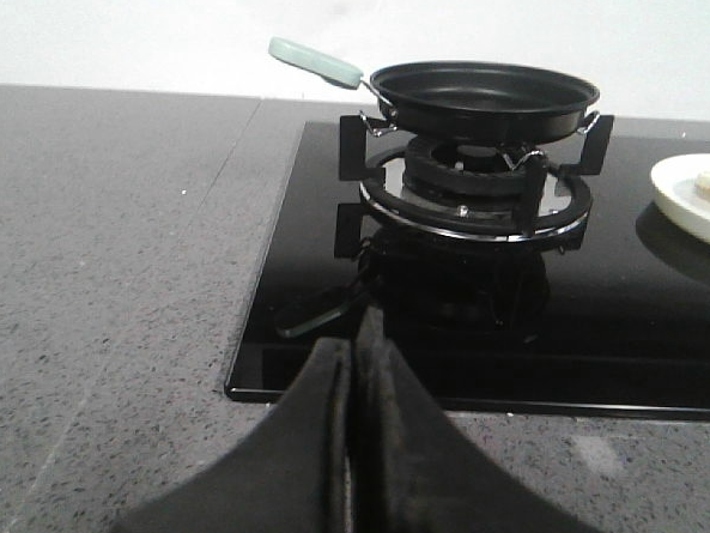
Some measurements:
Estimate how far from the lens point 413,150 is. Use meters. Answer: The depth is 0.443 m.
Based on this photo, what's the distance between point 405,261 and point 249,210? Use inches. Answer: ~5.3 in
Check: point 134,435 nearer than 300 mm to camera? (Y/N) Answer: Y
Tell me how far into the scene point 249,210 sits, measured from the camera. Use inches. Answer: 17.2 in or so.
